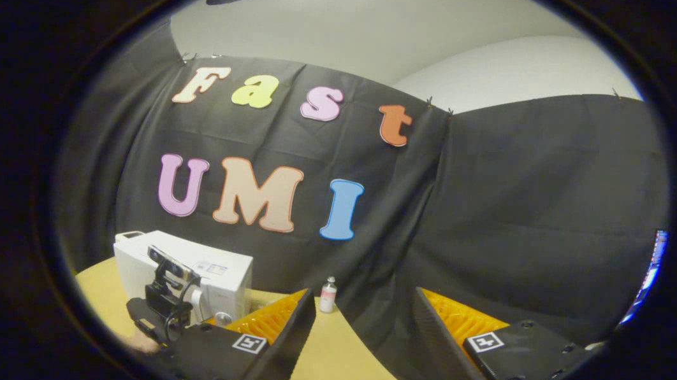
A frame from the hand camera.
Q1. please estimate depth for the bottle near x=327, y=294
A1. about 741 millimeters

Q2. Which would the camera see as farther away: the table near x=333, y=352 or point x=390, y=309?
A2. point x=390, y=309

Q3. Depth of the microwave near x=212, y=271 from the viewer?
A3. about 451 millimeters

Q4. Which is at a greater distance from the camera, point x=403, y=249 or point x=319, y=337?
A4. point x=403, y=249

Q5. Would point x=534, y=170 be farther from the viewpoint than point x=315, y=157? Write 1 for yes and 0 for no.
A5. 0

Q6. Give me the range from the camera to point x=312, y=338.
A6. about 533 millimeters

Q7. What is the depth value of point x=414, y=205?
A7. about 987 millimeters

